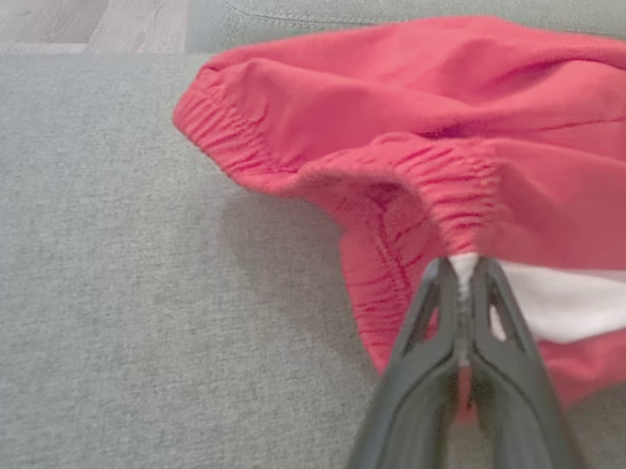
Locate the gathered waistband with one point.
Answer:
[438, 184]

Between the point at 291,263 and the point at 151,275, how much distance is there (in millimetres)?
47

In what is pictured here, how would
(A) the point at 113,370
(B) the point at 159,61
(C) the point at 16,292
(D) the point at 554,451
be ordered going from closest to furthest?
(D) the point at 554,451 < (A) the point at 113,370 < (C) the point at 16,292 < (B) the point at 159,61

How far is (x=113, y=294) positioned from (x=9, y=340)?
0.031m

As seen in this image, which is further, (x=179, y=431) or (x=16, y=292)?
(x=16, y=292)

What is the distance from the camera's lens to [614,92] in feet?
0.557

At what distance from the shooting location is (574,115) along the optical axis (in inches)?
6.47

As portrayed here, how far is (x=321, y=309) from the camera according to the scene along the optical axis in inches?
7.38

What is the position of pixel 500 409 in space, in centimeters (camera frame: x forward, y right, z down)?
(6.9, 2.5, 2.5)

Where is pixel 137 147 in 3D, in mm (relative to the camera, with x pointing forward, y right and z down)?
(266, -76, -40)

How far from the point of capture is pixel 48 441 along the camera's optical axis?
0.163 meters

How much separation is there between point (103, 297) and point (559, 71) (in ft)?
0.598

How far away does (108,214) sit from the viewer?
230 millimetres

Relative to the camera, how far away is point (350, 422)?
0.158 metres

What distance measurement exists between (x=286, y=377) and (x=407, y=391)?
0.104 metres

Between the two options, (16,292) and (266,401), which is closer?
(266,401)

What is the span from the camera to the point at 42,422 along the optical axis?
0.550 feet

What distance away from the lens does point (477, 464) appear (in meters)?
0.145
